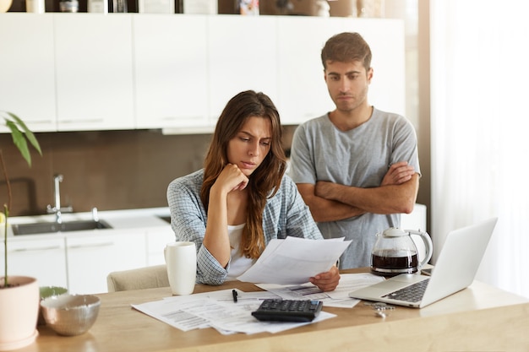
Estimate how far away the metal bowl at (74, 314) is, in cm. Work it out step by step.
Endpoints: (40, 307), (100, 307)
True size: about 14.1 cm
Size in pixels = 100 - 40 = 60 px
Focal length: about 680 px
Distance = focal length * true size / size in pixels = 680 * 14.1 / 60 = 159.8 cm
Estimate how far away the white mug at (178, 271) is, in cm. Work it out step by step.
Endpoints: (180, 241), (180, 295)
True size: about 15.6 cm
Size in pixels = 295 - 241 = 54 px
Distance = focal length * true size / size in pixels = 680 * 15.6 / 54 = 196.4 cm
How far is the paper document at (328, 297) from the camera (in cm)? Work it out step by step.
Endpoints: (265, 290), (383, 277)
True size: about 35.3 cm
Size in pixels = sqrt((383 - 265)^2 + (290 - 277)^2) = 119 px
Distance = focal length * true size / size in pixels = 680 * 35.3 / 119 = 201.7 cm
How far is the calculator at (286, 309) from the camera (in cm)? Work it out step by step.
Endpoints: (253, 311), (318, 314)
True size: about 16.5 cm
Size in pixels = sqrt((318 - 253)^2 + (314 - 311)^2) = 65 px
Distance = focal length * true size / size in pixels = 680 * 16.5 / 65 = 172.6 cm
